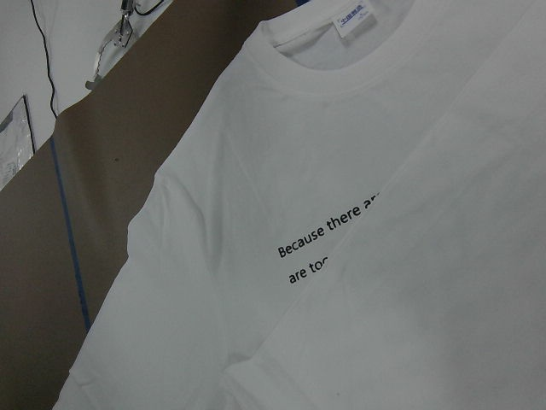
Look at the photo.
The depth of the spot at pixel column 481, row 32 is 261 mm.
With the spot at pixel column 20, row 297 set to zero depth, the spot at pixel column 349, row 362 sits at -281 mm.
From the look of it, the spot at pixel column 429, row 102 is 276 mm from the camera.
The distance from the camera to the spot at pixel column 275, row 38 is 356 mm.
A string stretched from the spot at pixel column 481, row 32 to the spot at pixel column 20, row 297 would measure 643 mm.
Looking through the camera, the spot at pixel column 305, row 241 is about 319 mm away.
